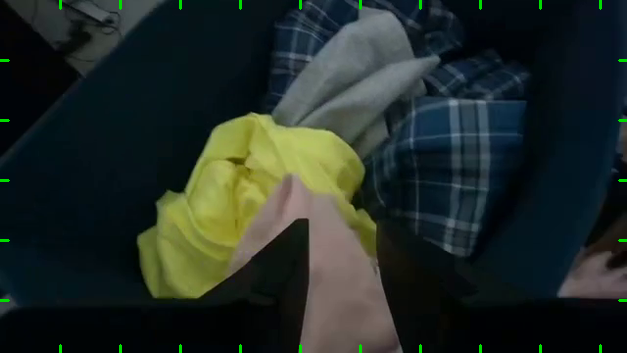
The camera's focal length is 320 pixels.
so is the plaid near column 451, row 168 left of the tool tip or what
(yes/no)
no
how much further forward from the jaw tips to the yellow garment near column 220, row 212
I'd say 12.5 cm.
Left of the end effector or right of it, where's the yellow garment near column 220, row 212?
Looks like left.
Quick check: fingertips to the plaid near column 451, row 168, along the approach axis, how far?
Estimated 11.5 cm.
